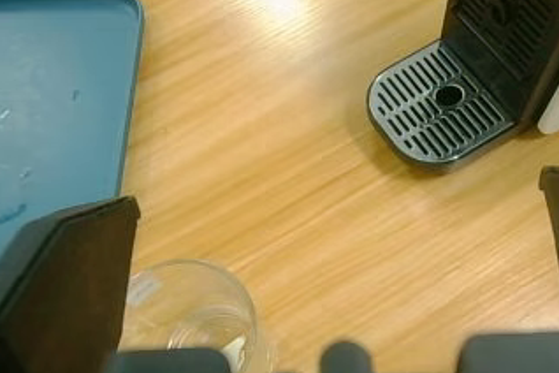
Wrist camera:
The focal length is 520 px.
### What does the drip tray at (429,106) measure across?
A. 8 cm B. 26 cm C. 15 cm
A

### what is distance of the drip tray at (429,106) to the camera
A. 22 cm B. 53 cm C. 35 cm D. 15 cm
C

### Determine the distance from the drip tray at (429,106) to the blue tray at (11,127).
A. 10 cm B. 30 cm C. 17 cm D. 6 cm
B

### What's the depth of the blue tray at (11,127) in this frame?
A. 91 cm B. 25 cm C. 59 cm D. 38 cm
D

